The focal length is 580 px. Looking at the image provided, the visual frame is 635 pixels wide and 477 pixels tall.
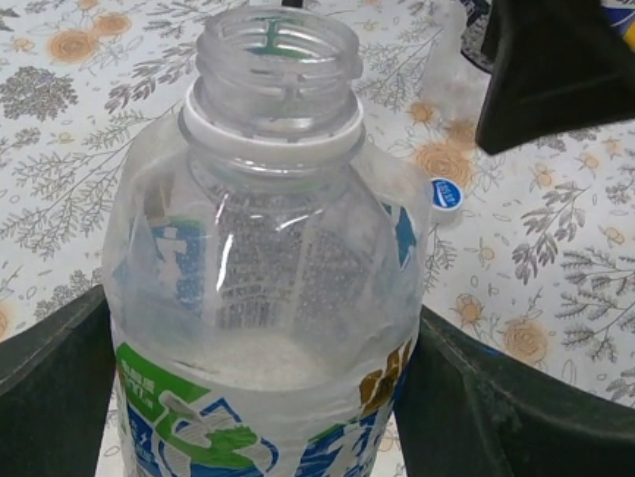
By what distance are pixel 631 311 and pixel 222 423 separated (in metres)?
0.38

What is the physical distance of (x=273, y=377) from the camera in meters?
0.10

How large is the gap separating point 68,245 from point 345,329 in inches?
12.10

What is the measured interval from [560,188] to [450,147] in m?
0.09

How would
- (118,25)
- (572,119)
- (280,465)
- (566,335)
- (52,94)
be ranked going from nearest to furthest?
1. (280,465)
2. (572,119)
3. (566,335)
4. (52,94)
5. (118,25)

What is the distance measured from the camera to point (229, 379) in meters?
0.10

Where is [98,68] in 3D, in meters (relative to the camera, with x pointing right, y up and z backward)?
(-0.176, 0.138, -0.447)

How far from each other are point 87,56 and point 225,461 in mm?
431

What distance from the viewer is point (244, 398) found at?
97 mm

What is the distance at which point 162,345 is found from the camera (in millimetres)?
97

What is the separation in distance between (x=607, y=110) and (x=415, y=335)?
6.64 inches

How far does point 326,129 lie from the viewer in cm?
9.3

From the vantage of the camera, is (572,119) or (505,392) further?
(572,119)

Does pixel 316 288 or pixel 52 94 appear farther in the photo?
pixel 52 94

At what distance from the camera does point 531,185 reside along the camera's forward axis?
1.468 ft

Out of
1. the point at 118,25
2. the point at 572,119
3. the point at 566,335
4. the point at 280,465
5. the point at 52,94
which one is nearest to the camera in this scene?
the point at 280,465

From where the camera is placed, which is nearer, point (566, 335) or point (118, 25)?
point (566, 335)

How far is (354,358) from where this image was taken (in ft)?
0.34

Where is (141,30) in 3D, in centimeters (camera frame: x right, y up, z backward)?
(-15.1, 17.9, -47.8)

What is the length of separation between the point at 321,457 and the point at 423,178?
0.32m

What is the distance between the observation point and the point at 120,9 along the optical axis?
48.8 centimetres

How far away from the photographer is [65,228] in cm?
36.6

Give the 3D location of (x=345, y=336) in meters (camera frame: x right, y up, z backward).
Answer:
(0.005, -0.017, -0.102)
